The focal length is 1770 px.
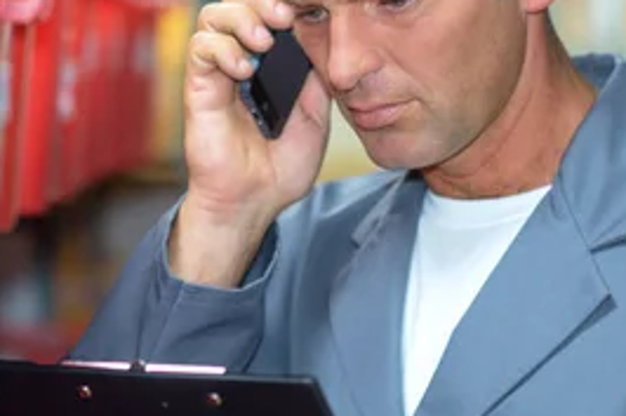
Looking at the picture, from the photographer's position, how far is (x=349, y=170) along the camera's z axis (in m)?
5.44

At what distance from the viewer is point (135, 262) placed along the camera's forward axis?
1931 mm

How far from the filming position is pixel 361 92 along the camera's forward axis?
67.4 inches

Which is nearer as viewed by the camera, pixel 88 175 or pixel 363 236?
pixel 363 236

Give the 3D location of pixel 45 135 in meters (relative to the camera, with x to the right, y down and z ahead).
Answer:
(-0.32, -0.09, 2.11)

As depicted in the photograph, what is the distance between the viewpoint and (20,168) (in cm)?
192

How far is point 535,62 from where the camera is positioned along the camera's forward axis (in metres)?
1.85

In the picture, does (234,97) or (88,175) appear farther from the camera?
(88,175)

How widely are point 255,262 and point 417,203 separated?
19 cm

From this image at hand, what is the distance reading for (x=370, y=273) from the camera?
193 cm

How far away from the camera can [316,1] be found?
5.60ft

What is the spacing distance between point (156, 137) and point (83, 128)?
1315 mm

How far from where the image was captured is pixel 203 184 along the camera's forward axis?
188 centimetres

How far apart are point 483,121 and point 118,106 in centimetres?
141

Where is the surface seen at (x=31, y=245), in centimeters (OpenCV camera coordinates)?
(-70, 9, 441)

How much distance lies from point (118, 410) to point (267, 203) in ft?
1.84

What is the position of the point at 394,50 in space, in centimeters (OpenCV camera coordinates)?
(8, -15, 170)

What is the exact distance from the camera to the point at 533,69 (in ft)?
6.06

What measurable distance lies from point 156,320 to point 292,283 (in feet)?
0.74

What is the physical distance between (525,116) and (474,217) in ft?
0.43

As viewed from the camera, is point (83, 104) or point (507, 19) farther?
point (83, 104)
